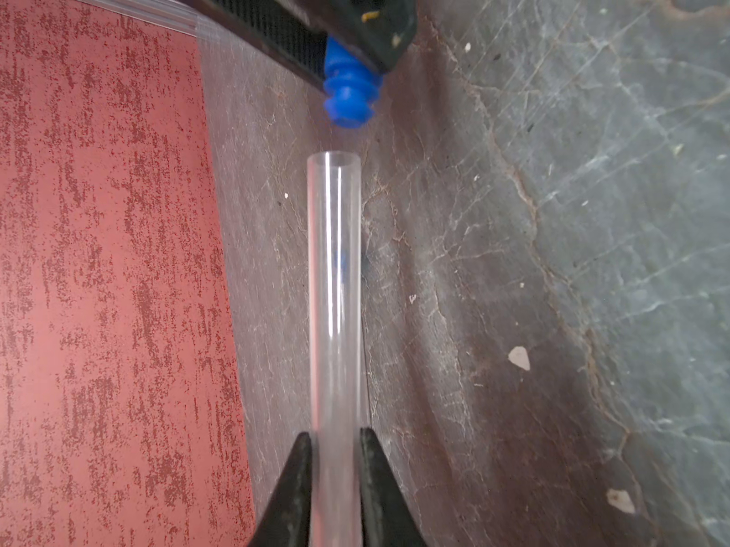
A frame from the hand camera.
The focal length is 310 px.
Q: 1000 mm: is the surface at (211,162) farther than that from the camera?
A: no
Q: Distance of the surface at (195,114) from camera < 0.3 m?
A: no
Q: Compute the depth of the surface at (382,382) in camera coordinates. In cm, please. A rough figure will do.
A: 20 cm
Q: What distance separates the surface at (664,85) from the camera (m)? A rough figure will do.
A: 0.10 m
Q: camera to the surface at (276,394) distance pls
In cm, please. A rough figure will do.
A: 36 cm
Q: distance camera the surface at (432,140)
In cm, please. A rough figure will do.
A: 16 cm
